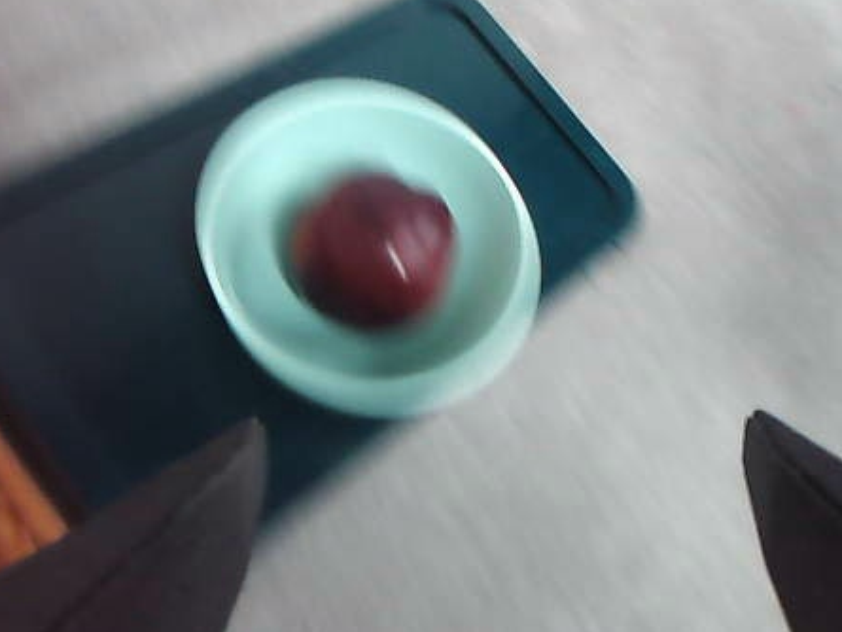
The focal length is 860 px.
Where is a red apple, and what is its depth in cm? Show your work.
Location: (373, 243)
Endpoints: (294, 225), (447, 276)
Size in the image = √((447 − 294)² + (276 − 225)²) = 161 px
True size ≈ 6.3 cm
Depth = focal length × true size ÷ size in the image = 860 × 6.3 ÷ 161 = 33.7 cm
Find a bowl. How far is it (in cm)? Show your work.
Location: (315, 133)
Endpoints: (225, 317), (507, 176)
Size in the image = √((507 − 225)² + (317 − 176)²) = 315 px
True size ≈ 12.1 cm
Depth = focal length × true size ÷ size in the image = 860 × 12.1 ÷ 315 = 33.0 cm
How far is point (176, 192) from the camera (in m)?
0.352
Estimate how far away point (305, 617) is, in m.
0.305
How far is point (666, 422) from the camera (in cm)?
38.6
